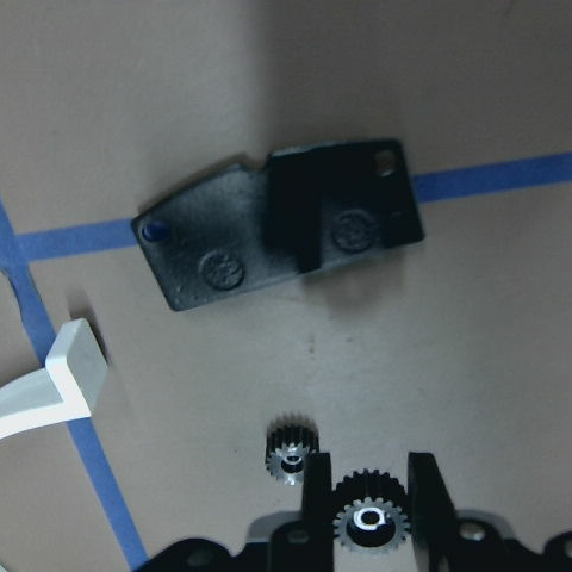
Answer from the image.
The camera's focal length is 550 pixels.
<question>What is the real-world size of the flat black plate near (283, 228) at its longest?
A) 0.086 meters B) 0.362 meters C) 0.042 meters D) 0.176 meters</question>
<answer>A</answer>
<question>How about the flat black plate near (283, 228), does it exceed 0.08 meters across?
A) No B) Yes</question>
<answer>A</answer>
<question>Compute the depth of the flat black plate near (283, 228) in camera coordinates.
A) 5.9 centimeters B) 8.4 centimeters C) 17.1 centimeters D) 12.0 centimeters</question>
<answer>C</answer>
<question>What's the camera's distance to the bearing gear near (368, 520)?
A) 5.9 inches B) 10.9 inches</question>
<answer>A</answer>
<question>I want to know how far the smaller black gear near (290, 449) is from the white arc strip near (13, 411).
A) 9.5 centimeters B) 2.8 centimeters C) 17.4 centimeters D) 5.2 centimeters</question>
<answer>A</answer>
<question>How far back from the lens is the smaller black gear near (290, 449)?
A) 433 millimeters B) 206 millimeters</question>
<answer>B</answer>
